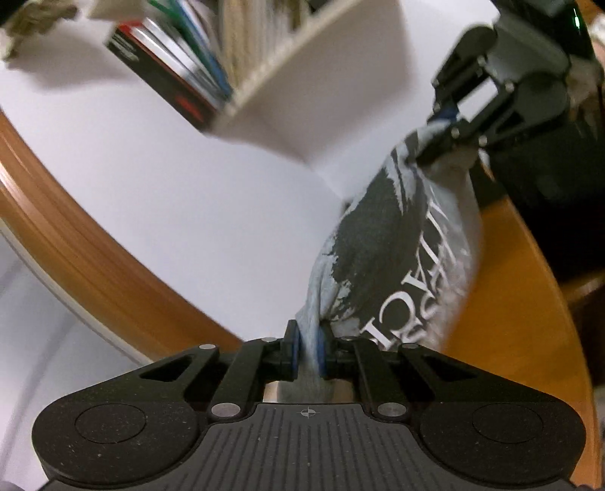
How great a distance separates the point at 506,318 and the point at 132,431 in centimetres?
36.8

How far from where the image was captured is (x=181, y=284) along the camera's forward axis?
0.39 m

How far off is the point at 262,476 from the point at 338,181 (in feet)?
2.59

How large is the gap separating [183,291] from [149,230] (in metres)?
0.11

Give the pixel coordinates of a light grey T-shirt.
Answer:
[397,242]

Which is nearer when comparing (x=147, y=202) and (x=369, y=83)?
(x=147, y=202)

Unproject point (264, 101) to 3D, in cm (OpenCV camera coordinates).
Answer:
(-11.3, -41.1, 65.3)

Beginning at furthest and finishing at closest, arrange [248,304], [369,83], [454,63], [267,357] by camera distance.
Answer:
[369,83] → [248,304] → [454,63] → [267,357]

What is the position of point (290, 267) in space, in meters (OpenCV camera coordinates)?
(-0.036, 0.019, 0.569)

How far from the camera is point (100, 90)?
36.0cm

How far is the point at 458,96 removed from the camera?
18.4 cm

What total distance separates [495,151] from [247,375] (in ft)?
0.57

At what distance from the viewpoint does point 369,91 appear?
0.59 metres

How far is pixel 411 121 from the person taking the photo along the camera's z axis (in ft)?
2.03

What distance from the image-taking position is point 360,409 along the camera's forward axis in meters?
0.06

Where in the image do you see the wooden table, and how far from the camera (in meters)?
(507, 295), 0.298 meters

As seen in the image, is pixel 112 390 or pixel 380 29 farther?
pixel 380 29

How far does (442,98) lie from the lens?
0.643 ft

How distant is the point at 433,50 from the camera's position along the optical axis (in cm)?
47.9
